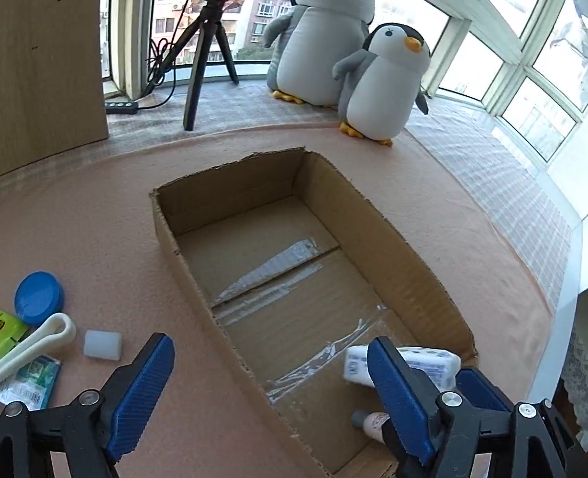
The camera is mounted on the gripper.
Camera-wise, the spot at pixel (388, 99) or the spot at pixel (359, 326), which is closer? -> the spot at pixel (359, 326)
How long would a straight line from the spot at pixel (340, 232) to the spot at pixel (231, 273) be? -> approx. 0.116 meters
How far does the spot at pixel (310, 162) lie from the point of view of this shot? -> approx. 0.292 meters
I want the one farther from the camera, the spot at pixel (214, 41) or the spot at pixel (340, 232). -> the spot at pixel (214, 41)
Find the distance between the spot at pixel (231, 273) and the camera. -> approx. 0.247 meters
